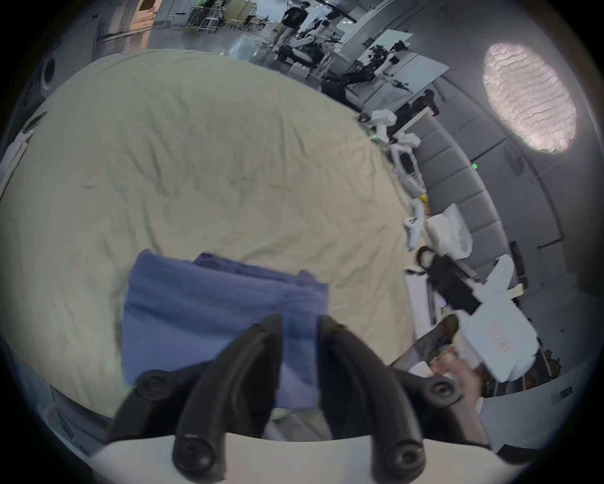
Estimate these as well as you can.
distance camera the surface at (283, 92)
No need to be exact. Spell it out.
four hundred ninety-three millimetres
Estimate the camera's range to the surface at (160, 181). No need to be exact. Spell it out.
one hundred ninety-two millimetres
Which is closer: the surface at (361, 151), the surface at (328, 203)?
the surface at (328, 203)
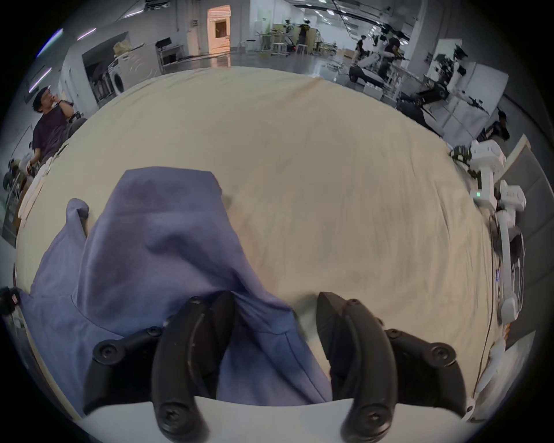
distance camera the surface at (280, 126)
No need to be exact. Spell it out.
one hundred ninety-two millimetres
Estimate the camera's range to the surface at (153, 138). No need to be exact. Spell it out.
one hundred seventy-three millimetres
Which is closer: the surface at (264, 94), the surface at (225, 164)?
the surface at (225, 164)
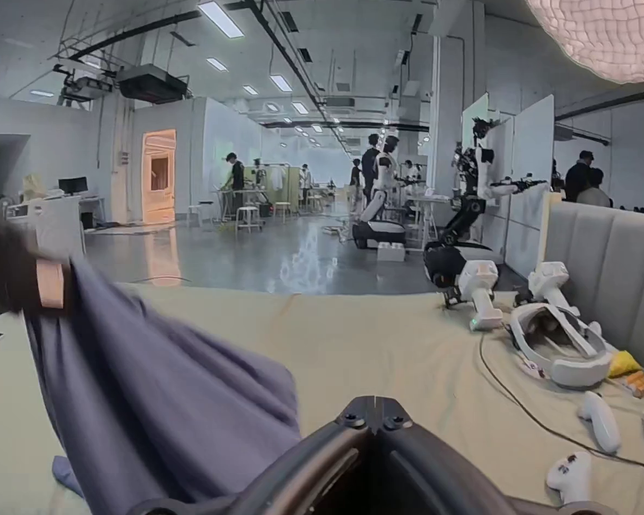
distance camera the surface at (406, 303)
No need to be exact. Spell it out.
nine hundred forty-one millimetres
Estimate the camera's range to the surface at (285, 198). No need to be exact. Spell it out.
six thousand eight hundred fourteen millimetres
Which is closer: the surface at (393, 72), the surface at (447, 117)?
the surface at (447, 117)
